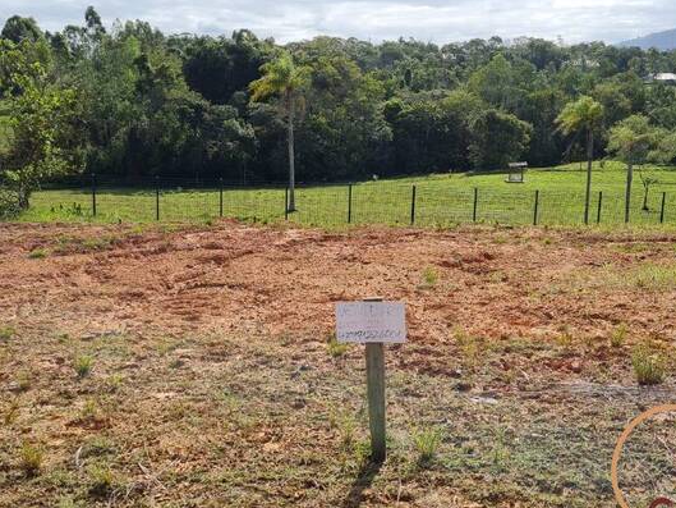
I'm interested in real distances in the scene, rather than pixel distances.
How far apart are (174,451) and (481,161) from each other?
52.5 m

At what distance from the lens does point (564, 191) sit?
3770 cm

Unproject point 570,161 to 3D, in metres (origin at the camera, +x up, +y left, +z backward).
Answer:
(7.64, -19.31, -61.55)

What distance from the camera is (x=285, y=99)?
97.2 feet

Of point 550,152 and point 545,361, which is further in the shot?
point 550,152

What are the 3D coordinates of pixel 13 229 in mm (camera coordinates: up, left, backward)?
(566, 7572, -17423)

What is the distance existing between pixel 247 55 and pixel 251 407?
51522 mm

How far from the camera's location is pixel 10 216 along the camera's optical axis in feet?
62.8

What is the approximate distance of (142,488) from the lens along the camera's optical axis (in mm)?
5120

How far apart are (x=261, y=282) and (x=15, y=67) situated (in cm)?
1290

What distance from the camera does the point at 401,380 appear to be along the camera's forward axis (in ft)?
23.2

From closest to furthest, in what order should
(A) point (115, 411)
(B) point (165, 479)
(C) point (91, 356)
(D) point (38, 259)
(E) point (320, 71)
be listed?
1. (B) point (165, 479)
2. (A) point (115, 411)
3. (C) point (91, 356)
4. (D) point (38, 259)
5. (E) point (320, 71)

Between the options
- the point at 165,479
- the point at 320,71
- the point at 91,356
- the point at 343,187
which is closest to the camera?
the point at 165,479

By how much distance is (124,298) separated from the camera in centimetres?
1078

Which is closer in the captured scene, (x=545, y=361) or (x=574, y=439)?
(x=574, y=439)

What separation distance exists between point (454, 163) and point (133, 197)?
1193 inches

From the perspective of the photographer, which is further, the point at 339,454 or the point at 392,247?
the point at 392,247

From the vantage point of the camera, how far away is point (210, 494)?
5.03 metres

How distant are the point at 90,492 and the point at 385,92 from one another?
58.6m

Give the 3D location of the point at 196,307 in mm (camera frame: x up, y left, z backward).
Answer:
(-735, 1941, -10178)

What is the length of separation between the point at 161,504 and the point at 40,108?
1771 cm

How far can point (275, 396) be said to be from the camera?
6756mm

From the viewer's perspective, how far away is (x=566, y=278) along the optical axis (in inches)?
466
